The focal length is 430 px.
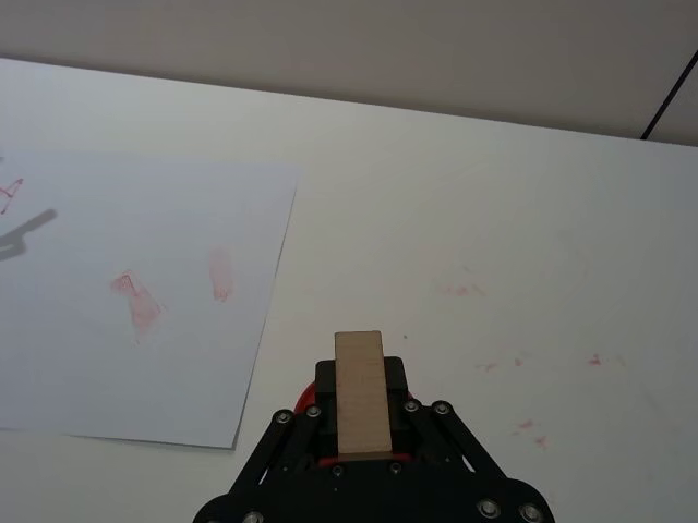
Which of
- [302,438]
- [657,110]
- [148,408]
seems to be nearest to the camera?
[302,438]

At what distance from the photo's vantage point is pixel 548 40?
342 millimetres

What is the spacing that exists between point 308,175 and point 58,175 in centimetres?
17.9

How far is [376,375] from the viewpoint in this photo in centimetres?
14.8

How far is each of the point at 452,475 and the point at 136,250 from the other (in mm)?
243

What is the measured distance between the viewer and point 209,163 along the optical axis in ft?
1.04

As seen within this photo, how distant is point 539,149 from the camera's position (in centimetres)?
34.4

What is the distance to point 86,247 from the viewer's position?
27.4 centimetres

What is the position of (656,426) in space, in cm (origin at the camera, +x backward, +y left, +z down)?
(-23.0, -16.5, 9.0)

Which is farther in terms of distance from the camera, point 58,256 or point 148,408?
point 58,256

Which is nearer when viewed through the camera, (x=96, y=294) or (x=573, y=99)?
(x=96, y=294)

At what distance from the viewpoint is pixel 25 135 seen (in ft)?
1.07

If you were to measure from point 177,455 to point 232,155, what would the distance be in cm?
21.1

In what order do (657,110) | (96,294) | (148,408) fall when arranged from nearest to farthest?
(148,408) → (96,294) → (657,110)

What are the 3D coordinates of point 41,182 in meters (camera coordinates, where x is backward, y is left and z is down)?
(-0.302, 0.220, -0.056)

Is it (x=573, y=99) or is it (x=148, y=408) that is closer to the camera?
(x=148, y=408)

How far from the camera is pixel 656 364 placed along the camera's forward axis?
24.9 centimetres

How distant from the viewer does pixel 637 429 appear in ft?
0.75

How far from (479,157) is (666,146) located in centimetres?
16.3

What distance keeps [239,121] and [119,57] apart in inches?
6.04

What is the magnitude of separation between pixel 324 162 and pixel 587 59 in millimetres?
234

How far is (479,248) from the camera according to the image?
11.31 inches

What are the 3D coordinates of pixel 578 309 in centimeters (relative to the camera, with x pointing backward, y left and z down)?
(-26.6, -14.2, 3.0)
